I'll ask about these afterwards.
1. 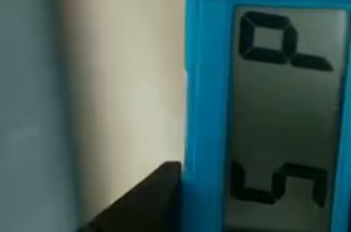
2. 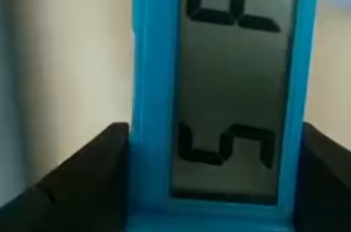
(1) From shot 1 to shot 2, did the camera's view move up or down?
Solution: down
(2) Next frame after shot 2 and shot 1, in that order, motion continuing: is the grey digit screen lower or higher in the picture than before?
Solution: lower
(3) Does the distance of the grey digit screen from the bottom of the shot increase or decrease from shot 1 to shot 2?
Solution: increase
